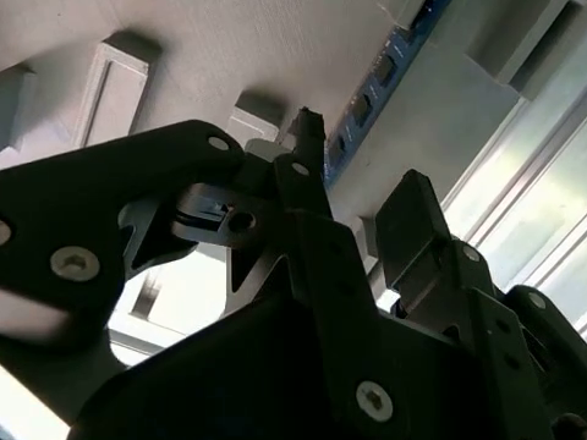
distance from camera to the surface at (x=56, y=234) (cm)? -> 7.5cm, roughly.
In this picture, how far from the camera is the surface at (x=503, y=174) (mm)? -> 191mm, roughly.
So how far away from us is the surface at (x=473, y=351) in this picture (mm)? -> The camera is 89mm from the surface at (x=473, y=351).
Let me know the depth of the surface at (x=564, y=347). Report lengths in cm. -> 10.7cm from the camera.
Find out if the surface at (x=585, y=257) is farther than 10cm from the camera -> Yes.
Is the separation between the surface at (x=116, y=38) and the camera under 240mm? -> Yes.
